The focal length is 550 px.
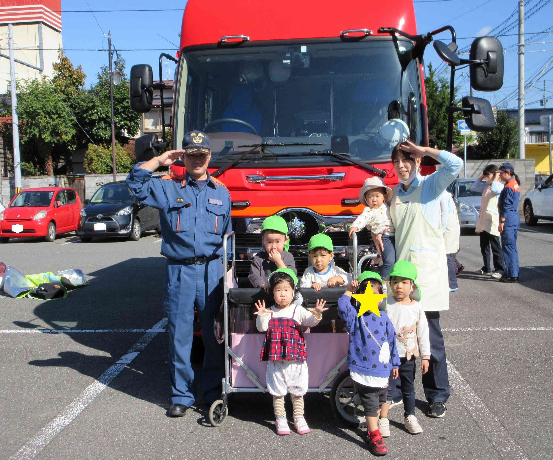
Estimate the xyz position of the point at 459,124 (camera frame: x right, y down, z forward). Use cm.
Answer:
(812, -469, 2434)

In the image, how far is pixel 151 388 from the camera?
4621 millimetres

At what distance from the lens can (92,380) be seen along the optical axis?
4.81 meters

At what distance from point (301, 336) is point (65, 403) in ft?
6.60

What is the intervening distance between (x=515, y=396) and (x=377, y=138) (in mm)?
2376

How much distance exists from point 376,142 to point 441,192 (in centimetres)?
117

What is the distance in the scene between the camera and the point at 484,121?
186 inches

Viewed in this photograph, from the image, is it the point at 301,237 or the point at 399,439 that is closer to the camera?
the point at 399,439

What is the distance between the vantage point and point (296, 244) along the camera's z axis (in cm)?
447

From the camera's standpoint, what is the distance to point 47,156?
114 ft

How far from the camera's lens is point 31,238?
18.2 meters

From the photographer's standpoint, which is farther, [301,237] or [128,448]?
[301,237]

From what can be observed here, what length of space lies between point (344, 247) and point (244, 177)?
3.32 feet

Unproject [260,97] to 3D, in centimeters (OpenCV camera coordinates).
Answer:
(-15, -122, 506)

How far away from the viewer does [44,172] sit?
1401 inches

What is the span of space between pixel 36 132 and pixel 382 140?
105 ft

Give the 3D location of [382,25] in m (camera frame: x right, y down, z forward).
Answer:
(0.96, -1.86, 5.01)

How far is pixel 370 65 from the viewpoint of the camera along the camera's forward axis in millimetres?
5012

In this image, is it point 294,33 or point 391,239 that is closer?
point 391,239

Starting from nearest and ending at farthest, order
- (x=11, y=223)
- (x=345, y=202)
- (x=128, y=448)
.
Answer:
(x=128, y=448) → (x=345, y=202) → (x=11, y=223)

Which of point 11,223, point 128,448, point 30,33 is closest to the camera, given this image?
point 128,448

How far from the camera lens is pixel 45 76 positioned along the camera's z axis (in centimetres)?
3444

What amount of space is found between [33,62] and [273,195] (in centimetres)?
4598
